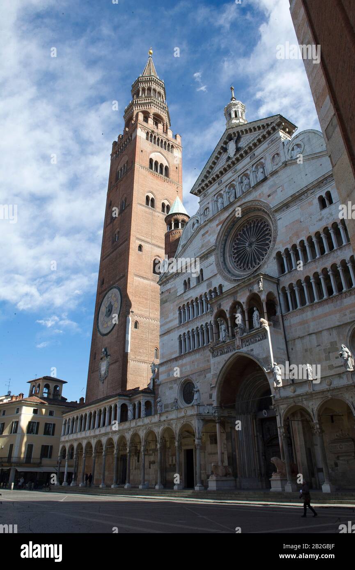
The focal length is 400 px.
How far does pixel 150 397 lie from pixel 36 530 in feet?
90.3

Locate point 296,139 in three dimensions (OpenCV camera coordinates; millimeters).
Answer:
(8090, -9889, 27062)

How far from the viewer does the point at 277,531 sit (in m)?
8.77

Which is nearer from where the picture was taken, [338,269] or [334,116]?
[334,116]

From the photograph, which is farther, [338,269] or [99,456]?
[99,456]

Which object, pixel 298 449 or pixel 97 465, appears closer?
pixel 298 449

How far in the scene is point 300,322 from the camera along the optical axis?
74.3ft

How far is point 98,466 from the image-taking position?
42312mm

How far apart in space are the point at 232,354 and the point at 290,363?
3773mm

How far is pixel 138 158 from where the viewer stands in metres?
55.6

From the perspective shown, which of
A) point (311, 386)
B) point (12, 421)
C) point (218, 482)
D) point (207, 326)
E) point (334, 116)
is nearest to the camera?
point (334, 116)

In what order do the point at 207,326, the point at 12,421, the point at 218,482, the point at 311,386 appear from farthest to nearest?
the point at 12,421 → the point at 207,326 → the point at 218,482 → the point at 311,386

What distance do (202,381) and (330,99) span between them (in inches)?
931

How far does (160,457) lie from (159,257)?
2729cm

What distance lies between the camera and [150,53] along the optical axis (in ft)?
241

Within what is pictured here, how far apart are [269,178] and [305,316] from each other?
10929 mm

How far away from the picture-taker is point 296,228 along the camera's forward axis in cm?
2473

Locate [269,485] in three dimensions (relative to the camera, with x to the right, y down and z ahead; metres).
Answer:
(5.69, 12.48, 24.73)

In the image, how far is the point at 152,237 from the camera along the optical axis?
2036 inches

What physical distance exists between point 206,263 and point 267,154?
375 inches

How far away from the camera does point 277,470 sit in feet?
66.6

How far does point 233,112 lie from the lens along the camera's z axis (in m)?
37.7

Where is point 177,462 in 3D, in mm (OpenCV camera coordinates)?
(-28, 12219, 27344)
